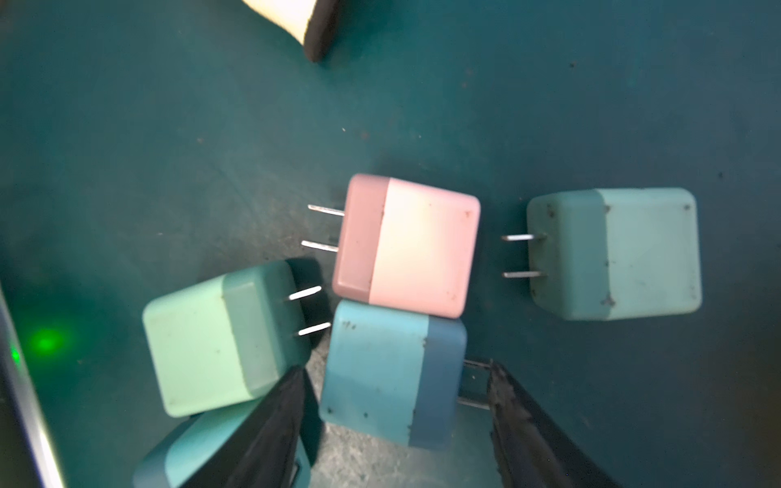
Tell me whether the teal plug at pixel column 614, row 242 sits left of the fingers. No
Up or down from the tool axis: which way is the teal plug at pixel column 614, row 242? Up
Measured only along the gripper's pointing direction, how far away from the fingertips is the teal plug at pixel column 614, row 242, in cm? 2.0 centimetres
